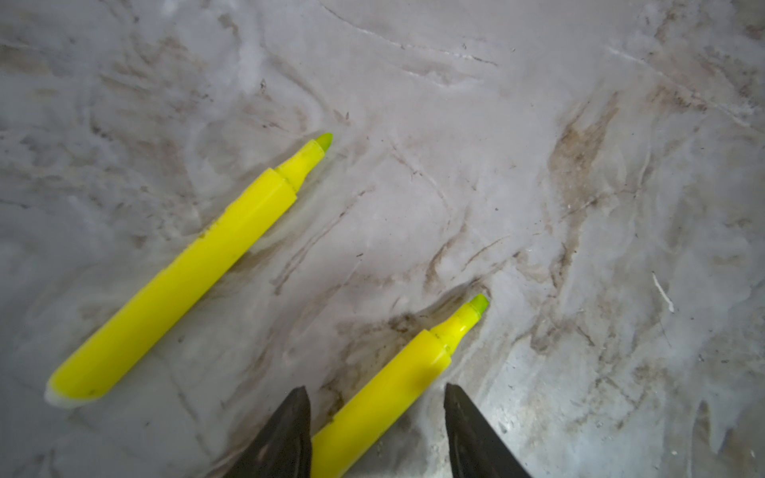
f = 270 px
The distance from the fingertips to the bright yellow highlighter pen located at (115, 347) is 0.087 m.
